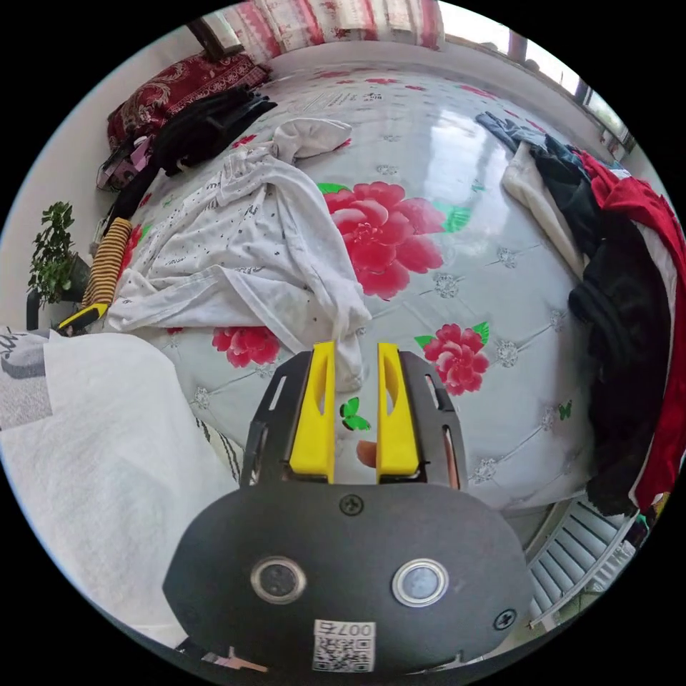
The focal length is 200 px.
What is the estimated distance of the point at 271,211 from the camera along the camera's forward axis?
0.287 metres

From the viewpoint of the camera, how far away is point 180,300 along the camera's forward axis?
0.907 feet

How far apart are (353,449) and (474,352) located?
0.632ft

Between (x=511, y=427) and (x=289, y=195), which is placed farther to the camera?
(x=289, y=195)

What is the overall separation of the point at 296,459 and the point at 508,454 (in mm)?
295

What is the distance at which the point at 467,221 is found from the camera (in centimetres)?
24.1

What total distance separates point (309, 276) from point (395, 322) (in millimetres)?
121

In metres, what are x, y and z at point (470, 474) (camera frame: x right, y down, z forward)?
(0.165, 0.162, 0.199)

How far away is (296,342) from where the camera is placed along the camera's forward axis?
0.242 m

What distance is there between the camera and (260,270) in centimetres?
26.8

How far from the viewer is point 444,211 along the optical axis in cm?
24.8

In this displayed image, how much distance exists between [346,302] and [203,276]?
0.252 meters

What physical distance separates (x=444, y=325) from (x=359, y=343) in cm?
10.9

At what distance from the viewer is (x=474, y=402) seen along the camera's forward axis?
214 millimetres

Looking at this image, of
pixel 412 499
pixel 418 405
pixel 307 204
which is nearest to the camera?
pixel 412 499

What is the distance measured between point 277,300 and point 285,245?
3.73 inches

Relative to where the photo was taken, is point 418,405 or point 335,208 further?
point 335,208

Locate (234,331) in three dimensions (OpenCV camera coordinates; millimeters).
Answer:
(-162, -27, 270)

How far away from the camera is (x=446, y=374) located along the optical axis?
223 mm

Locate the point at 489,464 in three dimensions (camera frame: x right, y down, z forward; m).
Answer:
(0.194, 0.153, 0.197)

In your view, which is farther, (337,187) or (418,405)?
(337,187)

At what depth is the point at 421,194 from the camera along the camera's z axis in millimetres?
257

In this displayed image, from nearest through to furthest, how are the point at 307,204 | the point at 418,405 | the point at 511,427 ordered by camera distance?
1. the point at 418,405
2. the point at 511,427
3. the point at 307,204
